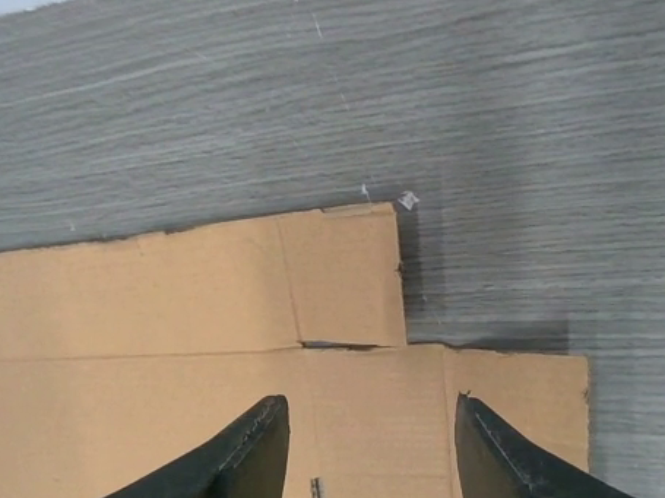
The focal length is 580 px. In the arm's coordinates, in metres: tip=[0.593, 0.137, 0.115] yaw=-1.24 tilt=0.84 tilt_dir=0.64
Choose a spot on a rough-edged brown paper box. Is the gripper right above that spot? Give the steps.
Rough-edged brown paper box: pixel (85, 362)
Spot straight below the gripper: (443, 360)
Error right in the picture ≈ -0.192 m
Error up in the picture ≈ -0.009 m
Picture right, in the arm's axes = (cos(yaw), sin(yaw)) = (cos(-1.24), sin(-1.24)) = (0.325, -0.946)
Picture up, in the arm's axes = (-sin(yaw), cos(yaw)) = (0.946, 0.325)
Move = error right * picture right + error up * picture up = -0.192 * (0.325, -0.946) + (-0.009) * (0.946, 0.325) = (-0.071, 0.179) m
Target = tip + move = (0.593, 0.137) + (-0.071, 0.179) = (0.522, 0.316) m
Length of the move = sqrt((-0.071)^2 + 0.179^2) = 0.193 m
Lined up (within 0.02 m)? 0.193 >= 0.02, so no
